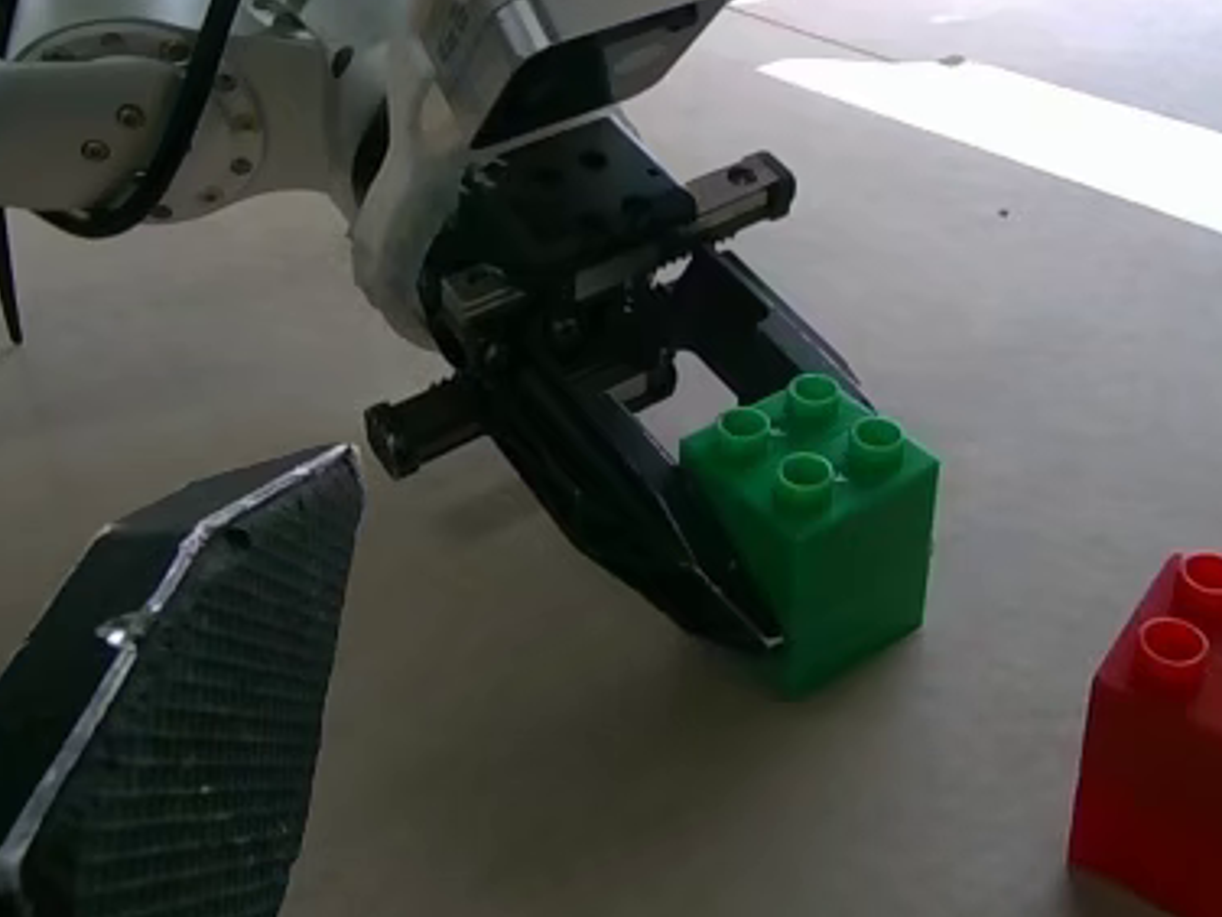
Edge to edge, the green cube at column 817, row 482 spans three centimetres.
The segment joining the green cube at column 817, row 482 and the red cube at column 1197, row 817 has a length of seven centimetres.
